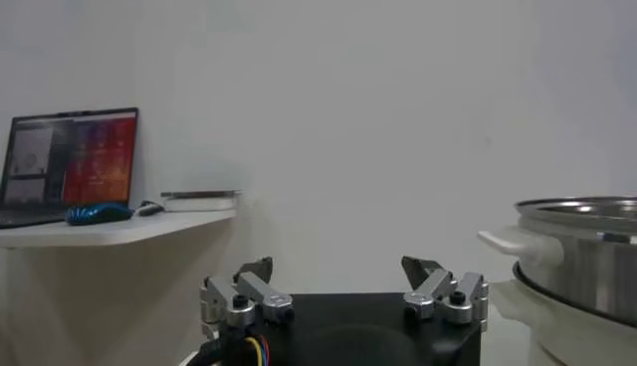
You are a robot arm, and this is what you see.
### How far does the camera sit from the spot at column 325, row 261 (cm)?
68.9 centimetres

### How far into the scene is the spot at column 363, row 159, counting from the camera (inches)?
26.6 inches

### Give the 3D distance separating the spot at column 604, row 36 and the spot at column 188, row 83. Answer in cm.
84.3 centimetres

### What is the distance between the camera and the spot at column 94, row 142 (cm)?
77.6 centimetres

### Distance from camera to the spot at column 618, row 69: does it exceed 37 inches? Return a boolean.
False

